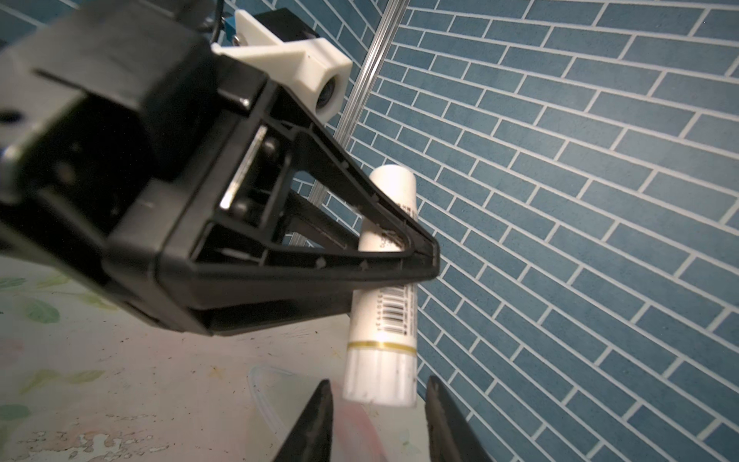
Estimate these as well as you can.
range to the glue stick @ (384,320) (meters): 0.09
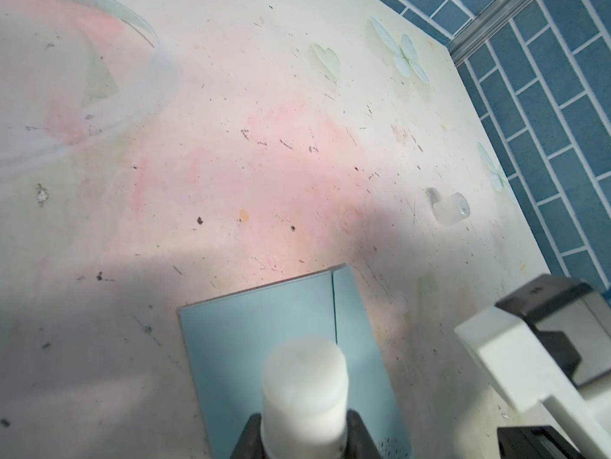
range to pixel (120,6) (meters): 0.17
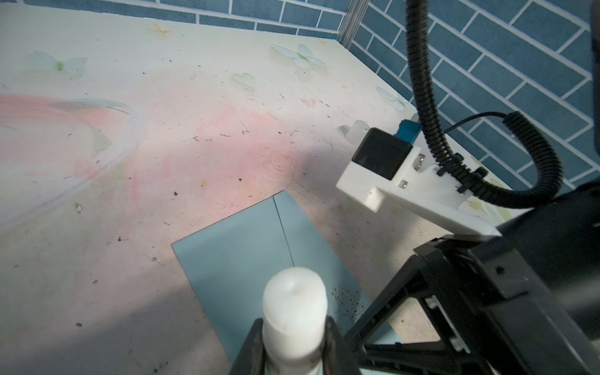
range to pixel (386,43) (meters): 0.56
